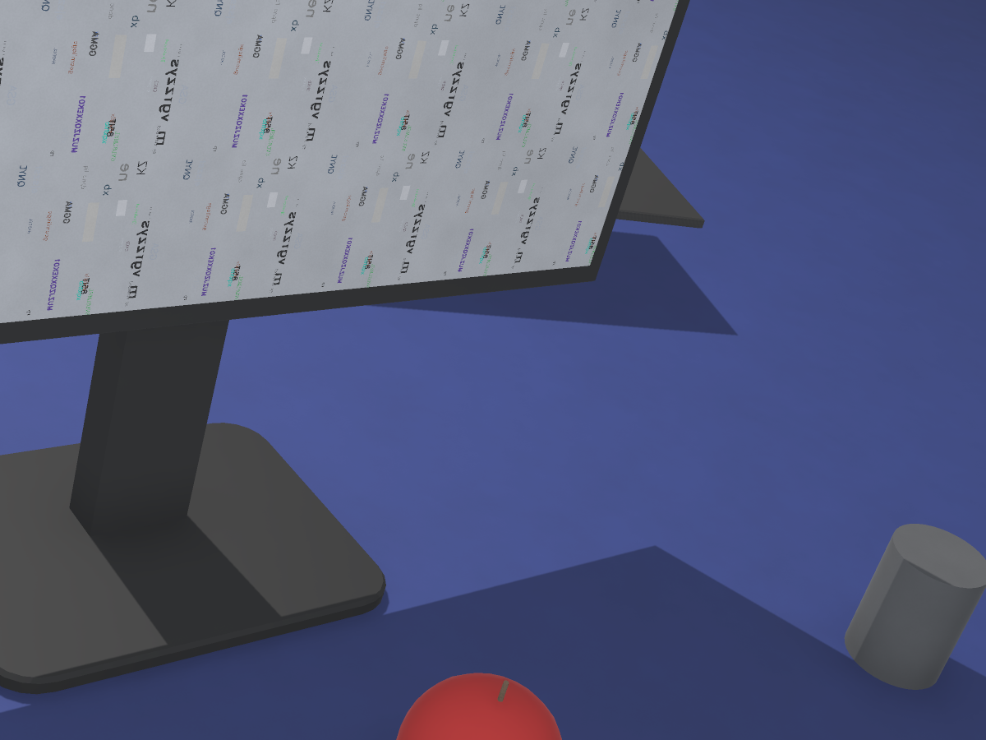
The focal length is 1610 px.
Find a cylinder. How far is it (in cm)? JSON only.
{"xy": [916, 606], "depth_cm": 88.7}
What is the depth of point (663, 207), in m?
1.218
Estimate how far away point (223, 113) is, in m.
0.711
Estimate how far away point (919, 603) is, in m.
0.885
